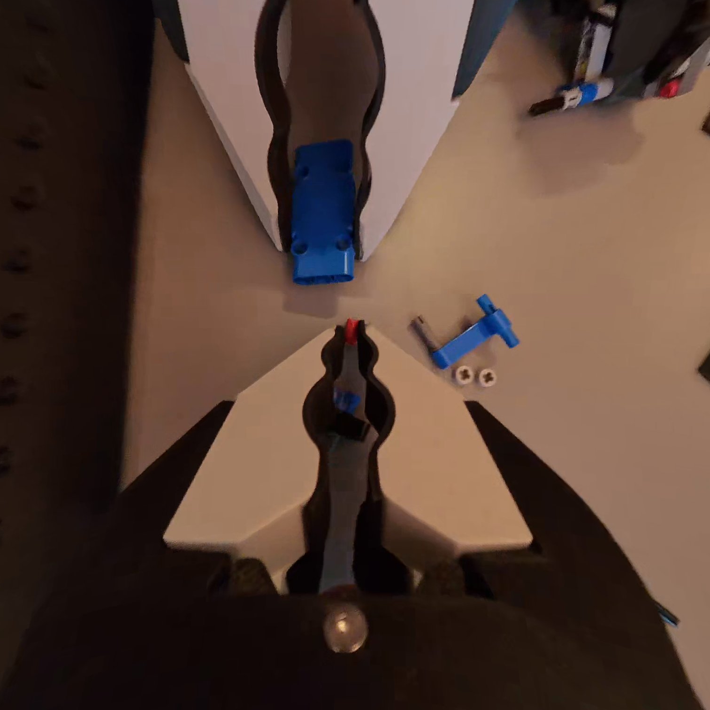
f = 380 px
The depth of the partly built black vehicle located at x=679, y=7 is 0.139m.
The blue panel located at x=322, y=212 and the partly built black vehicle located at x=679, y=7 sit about 0.145m from each other.
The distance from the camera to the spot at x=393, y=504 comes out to 0.069m.
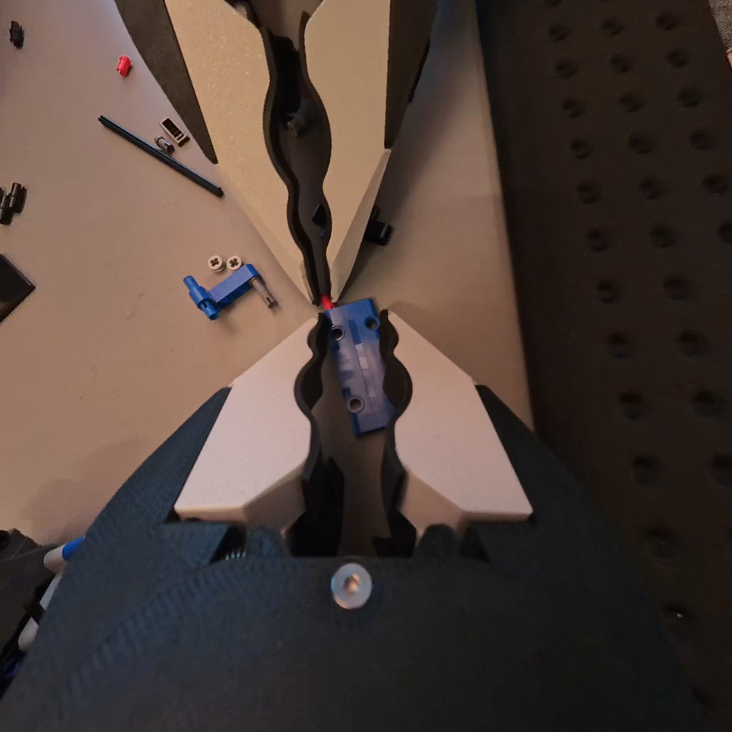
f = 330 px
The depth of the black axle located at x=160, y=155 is 0.172m.
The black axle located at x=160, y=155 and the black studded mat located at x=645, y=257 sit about 0.233m from each other.
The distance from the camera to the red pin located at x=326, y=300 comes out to 0.151m.
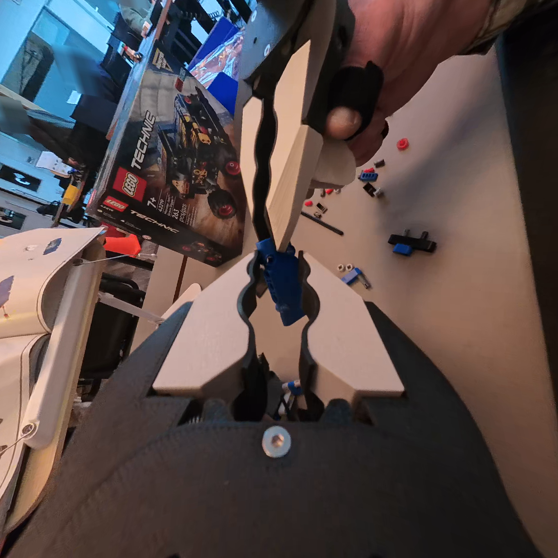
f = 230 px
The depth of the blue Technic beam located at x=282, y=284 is 0.144m.
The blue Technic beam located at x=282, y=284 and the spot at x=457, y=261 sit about 0.149m from each other.
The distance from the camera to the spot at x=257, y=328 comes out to 0.309m.
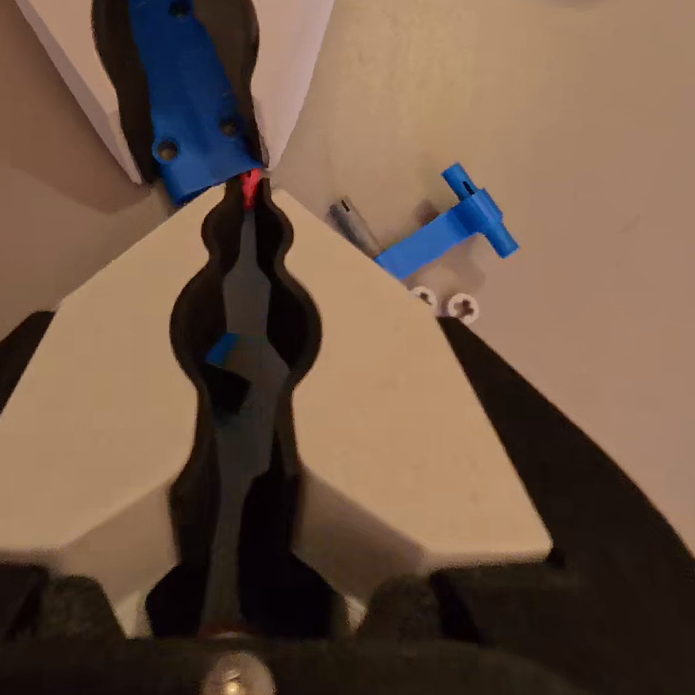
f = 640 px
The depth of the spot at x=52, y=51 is 0.116m.
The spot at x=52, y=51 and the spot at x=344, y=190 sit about 0.074m from each other.
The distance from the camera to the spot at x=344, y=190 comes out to 0.154m.
